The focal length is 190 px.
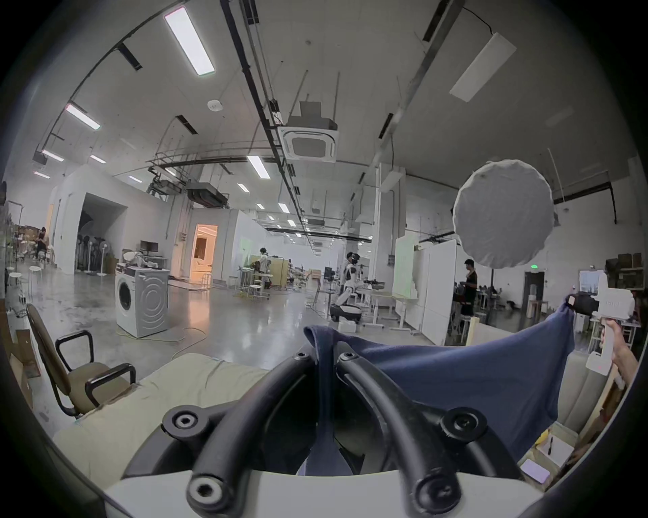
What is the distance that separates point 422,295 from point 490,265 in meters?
2.633

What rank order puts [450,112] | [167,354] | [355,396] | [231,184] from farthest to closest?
[231,184], [450,112], [167,354], [355,396]

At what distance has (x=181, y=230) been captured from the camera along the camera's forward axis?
19.789 ft

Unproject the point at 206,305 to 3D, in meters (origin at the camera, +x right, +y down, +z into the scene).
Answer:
(-2.730, 1.052, 3.845)

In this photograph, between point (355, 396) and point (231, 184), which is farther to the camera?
point (231, 184)

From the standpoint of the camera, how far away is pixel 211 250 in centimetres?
663.2

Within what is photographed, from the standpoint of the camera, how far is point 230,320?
10.683 ft

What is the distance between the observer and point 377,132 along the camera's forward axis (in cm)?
463.8

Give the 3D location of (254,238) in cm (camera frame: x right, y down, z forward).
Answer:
(-285.4, -88.5, 757.0)

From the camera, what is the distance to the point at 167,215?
224.72 inches

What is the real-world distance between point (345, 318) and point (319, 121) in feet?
12.324

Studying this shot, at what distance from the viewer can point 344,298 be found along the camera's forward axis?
13.736 ft

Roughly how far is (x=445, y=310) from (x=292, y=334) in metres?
2.558

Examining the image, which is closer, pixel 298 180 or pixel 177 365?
pixel 177 365

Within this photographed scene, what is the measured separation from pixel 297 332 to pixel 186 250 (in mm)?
6036

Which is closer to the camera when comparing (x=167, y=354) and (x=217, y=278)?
(x=167, y=354)

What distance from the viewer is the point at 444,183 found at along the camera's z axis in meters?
6.412

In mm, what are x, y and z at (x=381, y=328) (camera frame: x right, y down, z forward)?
(1223, 1468, 3828)

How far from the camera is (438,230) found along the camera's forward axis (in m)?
7.297

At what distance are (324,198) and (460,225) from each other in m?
7.619

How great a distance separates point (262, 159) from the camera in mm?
3883

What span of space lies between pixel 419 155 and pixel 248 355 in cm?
683.8

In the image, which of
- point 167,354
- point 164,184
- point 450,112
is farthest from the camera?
point 164,184
